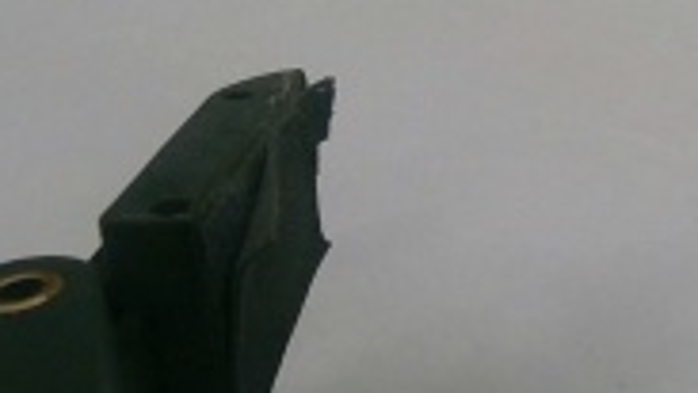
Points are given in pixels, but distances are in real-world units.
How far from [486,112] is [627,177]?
0.035 metres

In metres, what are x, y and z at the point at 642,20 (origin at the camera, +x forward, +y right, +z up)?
(0.209, 0.078, 0.047)

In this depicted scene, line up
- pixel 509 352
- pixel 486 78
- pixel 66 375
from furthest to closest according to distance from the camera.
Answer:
1. pixel 486 78
2. pixel 509 352
3. pixel 66 375

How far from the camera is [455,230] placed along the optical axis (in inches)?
6.57

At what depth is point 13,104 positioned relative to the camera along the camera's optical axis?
0.191m

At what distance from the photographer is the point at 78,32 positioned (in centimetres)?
20.6

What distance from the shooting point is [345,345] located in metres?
0.151

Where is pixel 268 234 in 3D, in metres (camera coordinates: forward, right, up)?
(0.092, -0.008, -0.004)

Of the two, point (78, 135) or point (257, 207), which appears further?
point (78, 135)

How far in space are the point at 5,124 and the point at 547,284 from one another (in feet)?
0.385

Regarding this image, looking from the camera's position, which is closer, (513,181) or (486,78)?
(513,181)

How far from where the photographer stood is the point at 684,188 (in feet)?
0.565

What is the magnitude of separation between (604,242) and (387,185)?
0.153 ft

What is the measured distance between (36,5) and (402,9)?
0.087m

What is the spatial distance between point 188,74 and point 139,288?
12.4 centimetres

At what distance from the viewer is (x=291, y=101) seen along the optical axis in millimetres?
103

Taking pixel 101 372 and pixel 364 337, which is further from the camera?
pixel 364 337

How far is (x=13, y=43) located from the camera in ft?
0.668

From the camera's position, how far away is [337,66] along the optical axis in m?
0.198

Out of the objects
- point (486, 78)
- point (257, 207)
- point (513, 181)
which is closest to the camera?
point (257, 207)

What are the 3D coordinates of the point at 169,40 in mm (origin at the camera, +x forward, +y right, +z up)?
(205, -41, 37)

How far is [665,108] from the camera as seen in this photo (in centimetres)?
18.8
